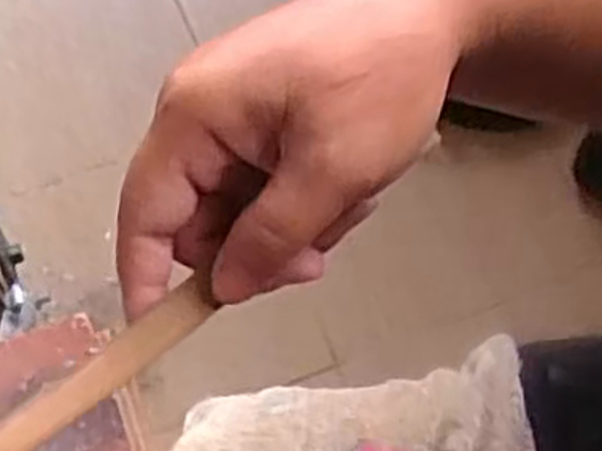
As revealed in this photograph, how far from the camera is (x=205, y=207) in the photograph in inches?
12.79

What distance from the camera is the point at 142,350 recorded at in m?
0.316

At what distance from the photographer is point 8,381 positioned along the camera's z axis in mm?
400

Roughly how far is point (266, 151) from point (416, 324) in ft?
2.543

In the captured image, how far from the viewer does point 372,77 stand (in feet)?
0.964

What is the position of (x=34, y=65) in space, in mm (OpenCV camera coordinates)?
(-324, -194, 1271)

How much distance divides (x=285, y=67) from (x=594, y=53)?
0.120m

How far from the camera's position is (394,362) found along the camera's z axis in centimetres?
107.1

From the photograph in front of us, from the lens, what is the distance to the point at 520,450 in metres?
0.477

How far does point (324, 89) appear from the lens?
0.959ft

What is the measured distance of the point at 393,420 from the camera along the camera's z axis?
1.652ft

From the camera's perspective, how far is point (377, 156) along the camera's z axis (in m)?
0.297

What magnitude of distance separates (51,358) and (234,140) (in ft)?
0.484

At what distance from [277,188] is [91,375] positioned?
81 mm

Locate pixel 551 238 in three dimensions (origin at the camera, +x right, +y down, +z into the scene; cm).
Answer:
(24.6, 1.3, 105.2)

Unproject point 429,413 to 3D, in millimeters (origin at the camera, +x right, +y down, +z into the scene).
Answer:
(60, 89, 503)
